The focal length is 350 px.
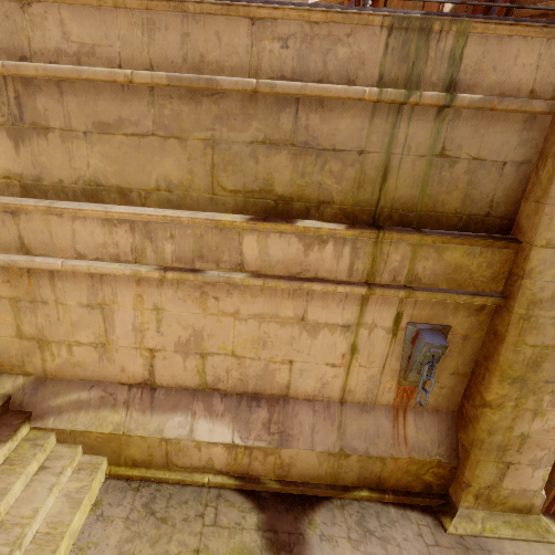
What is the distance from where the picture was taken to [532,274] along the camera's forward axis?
14.0 feet

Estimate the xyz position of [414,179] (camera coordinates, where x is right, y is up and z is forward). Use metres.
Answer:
(1.56, 1.12, 4.36)

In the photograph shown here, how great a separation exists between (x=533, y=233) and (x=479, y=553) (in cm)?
406

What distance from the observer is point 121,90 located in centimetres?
391

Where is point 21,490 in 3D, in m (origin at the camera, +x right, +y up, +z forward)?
(-3.17, -2.63, 3.96)

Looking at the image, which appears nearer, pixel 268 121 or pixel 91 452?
pixel 268 121

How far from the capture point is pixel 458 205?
4477 millimetres

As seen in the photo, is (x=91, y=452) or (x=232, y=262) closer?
(x=232, y=262)

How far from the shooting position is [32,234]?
13.7 ft

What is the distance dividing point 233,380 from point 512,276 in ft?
12.3

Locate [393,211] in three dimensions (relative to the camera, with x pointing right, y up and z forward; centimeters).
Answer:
(137, 78, 447)

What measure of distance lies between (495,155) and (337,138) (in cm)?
179

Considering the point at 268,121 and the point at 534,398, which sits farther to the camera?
the point at 534,398

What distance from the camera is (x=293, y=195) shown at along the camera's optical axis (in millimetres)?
4353

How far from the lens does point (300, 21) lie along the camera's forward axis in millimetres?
3805

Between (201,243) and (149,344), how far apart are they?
1.64 metres

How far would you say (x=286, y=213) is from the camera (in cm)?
442

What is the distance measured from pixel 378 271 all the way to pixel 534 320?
1.83 metres

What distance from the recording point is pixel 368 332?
4768 millimetres

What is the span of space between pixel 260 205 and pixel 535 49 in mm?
3192

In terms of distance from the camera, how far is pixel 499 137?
14.0ft
